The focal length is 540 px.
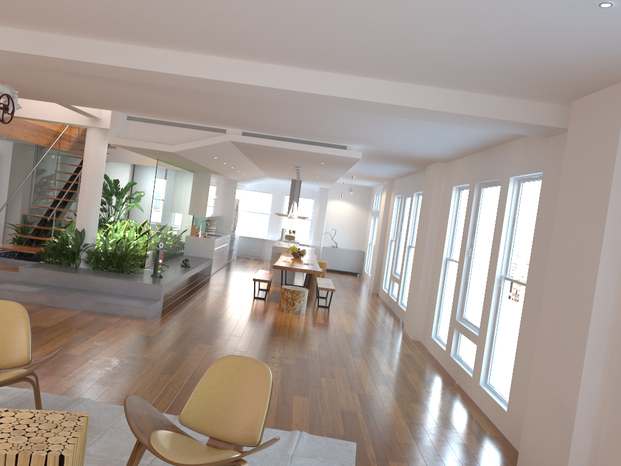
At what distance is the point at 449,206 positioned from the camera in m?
7.51

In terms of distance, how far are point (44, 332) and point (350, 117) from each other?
408 centimetres

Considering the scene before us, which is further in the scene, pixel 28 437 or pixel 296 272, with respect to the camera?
pixel 296 272

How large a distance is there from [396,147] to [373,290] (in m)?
6.39

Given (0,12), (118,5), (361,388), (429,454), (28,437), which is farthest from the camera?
(361,388)

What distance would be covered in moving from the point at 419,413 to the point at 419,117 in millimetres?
2691

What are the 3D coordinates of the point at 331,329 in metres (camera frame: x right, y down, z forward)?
(0.32, 1.46, 8.11)

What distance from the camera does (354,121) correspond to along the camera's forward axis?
554 cm

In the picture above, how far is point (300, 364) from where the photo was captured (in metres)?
6.07

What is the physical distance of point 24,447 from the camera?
2.38 m

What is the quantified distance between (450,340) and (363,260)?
9.71 m

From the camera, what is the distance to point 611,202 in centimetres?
336

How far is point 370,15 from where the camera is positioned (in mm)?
2863

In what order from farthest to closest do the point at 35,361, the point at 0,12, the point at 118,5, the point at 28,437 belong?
the point at 35,361
the point at 0,12
the point at 118,5
the point at 28,437

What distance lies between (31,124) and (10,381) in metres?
7.04

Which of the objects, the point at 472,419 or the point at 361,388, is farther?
the point at 361,388

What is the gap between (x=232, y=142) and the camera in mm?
7413

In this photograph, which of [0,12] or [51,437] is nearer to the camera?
[51,437]

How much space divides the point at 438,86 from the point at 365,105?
576 millimetres

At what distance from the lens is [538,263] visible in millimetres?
4515

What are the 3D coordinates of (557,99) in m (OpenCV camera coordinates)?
(1.84, -1.00, 4.01)

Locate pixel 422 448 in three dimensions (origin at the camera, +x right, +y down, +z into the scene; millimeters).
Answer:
(882, 1691, 4218)

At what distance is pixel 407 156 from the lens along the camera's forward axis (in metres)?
7.81
